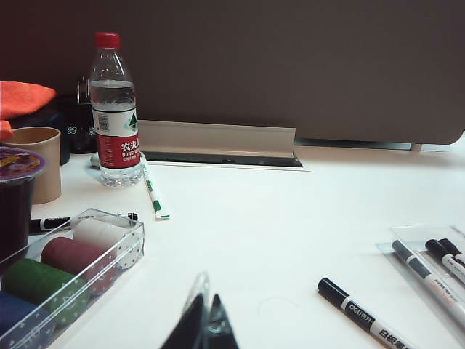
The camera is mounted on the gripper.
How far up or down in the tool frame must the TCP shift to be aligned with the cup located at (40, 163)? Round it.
The up/down move of the end effector in its own frame that lines it up with the cup located at (40, 163) is 7 centimeters down.
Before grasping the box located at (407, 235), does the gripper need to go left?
nope
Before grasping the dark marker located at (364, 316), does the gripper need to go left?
nope
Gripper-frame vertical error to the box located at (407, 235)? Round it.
The up/down move of the end effector in its own frame that lines it up with the box located at (407, 235) is 22 centimeters down.
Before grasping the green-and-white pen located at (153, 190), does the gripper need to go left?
yep
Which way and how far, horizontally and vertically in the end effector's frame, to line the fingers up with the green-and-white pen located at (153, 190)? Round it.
You'd move 13 centimeters to the left and 19 centimeters down.
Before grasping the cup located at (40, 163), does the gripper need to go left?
yep
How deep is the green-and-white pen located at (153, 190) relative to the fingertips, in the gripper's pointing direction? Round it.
That'd be 37 centimeters.
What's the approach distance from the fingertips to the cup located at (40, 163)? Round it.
About 22 centimeters.
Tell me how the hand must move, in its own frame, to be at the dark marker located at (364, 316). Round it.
Using the gripper's own axes, the move from the fingertips to the dark marker located at (364, 316) is 12 centimeters to the right, 18 centimeters down and 14 centimeters forward.
